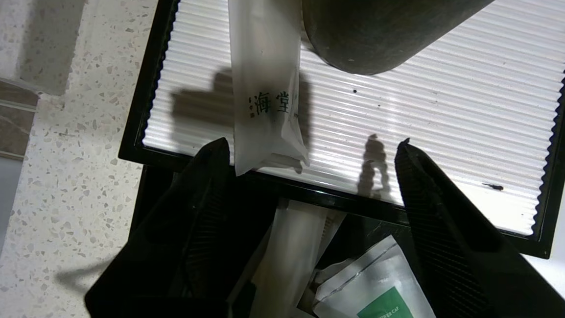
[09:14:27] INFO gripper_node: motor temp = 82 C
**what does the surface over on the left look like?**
it's a pale speckled surface, like a stone countertop.

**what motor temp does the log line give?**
82 c

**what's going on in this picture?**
two black gripper fingers are over a ribbed white panel with a black frame, with a pale packet and a dark rounded object on it and more packets below.

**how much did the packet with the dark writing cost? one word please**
unknown

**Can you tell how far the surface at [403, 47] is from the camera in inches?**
4.7 inches

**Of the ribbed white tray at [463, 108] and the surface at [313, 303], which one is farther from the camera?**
The surface at [313, 303]

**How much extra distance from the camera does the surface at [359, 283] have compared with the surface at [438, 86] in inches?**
1.2 inches

